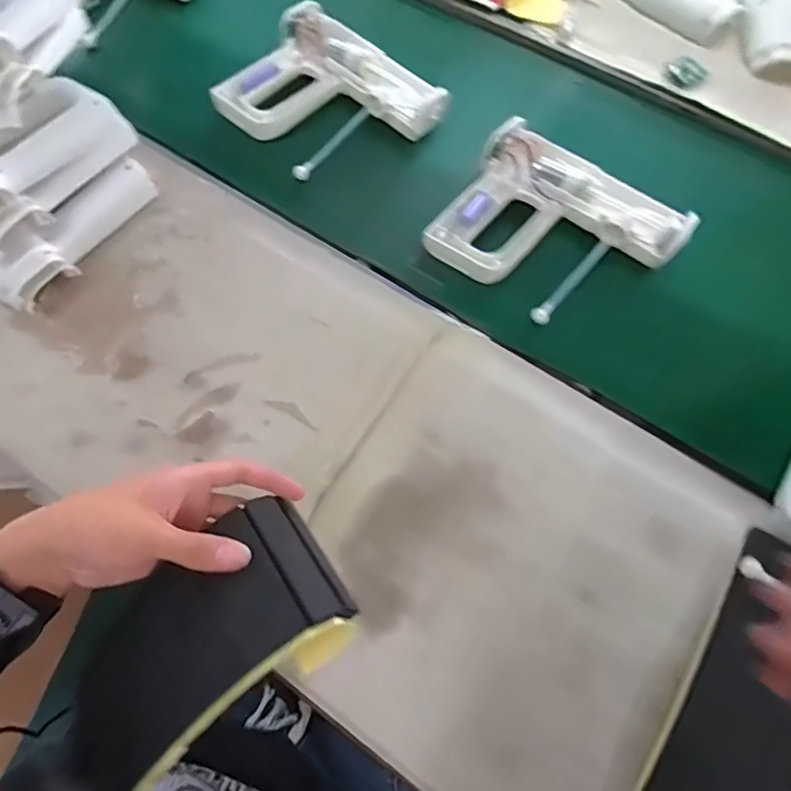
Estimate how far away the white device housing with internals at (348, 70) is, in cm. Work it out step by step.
Edges: (283, 11), (427, 134)
Actual size ~ 21.7 cm
Apparent size = sqrt((427 - 283)**2 + (134 - 11)**2) = 189 px
Focal length ~ 560 px
Depth = focal length * actual size / apparent size = 560 * 21.7 / 189 = 64.3 cm
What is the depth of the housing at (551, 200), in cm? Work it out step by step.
Edges: (487, 139), (671, 259)
Actual size ~ 22.6 cm
Apparent size = sqrt((671 - 487)**2 + (259 - 139)**2) = 220 px
Depth = focal length * actual size / apparent size = 560 * 22.6 / 220 = 57.5 cm
